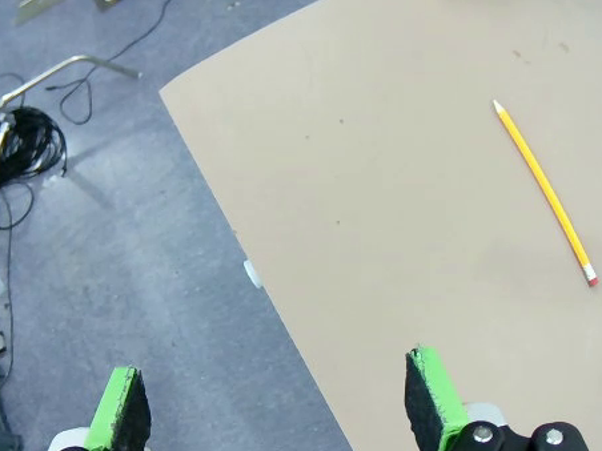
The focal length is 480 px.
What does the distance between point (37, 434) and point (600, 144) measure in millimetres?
1518

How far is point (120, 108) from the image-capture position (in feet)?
5.236

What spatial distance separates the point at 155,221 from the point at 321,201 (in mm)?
1112

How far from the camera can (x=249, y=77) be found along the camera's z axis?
1.476 ft

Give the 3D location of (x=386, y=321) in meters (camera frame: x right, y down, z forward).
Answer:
(0.065, 0.071, 0.352)

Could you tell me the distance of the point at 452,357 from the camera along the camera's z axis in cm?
33.6

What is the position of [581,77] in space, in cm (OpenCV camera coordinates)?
(27.5, -14.3, 40.2)

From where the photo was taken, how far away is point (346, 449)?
1101 millimetres

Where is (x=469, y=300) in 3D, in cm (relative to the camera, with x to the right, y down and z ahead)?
(12.8, 5.5, 34.9)

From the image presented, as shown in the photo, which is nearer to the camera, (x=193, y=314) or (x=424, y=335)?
(x=424, y=335)

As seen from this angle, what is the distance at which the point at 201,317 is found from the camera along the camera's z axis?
128.0 cm

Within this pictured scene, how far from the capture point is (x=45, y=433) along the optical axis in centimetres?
120.9

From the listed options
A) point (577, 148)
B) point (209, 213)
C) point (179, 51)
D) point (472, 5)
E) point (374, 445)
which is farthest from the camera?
point (179, 51)

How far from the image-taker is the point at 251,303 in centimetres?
127.4

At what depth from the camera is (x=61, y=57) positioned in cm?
176.7

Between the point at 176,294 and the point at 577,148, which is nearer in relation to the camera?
the point at 577,148

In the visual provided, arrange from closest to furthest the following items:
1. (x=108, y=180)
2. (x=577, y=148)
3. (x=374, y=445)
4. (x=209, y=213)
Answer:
1. (x=374, y=445)
2. (x=577, y=148)
3. (x=209, y=213)
4. (x=108, y=180)

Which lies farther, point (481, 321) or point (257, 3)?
point (257, 3)

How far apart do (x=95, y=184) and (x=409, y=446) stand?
4.701 ft

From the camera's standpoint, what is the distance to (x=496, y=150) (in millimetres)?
388

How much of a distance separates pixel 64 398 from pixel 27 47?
5.133ft

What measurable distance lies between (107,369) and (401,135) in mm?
1174

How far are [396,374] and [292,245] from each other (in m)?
0.129
